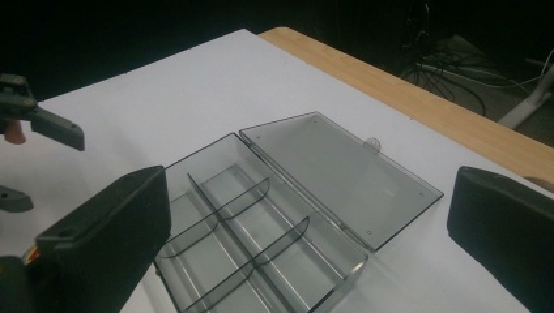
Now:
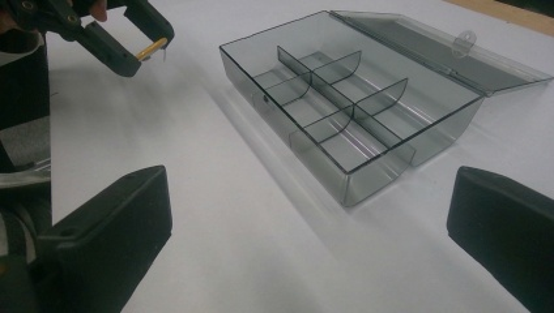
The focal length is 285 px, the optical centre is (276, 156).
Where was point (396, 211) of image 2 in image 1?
out of view
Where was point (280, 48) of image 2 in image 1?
[190, 178]
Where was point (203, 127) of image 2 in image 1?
hidden
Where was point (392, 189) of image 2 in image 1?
out of view
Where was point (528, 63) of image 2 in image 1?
[425, 171]
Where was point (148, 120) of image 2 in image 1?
hidden
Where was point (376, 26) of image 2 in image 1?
[294, 126]
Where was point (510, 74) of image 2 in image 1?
[409, 188]
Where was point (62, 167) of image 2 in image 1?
out of view
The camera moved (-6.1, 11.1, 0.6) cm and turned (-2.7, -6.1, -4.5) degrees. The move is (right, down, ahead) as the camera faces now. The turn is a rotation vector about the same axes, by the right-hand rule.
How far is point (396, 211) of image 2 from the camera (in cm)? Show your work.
Same point in image 1: out of view, so can't triangulate
Estimated depth ≈ 18.8 cm
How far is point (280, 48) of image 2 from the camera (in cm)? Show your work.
Same point in image 1: (190, 178)
Lens distortion: small
Without the rotation = (190, 178) rotated by (2.7, 6.1, 4.5) degrees = (221, 159)
Disparity in y = 159 − 48 = 111 px
Pixels from centre = 159 − 156 = 3 px
Depth = (focal length × move down − pixels from centre × move ahead) ÷ disparity = (285 × 11.1 − 3 × 0.6) ÷ 111 = (3163.5 − 1.8) ÷ 111 = 3161.7 ÷ 111 = 28.5 cm
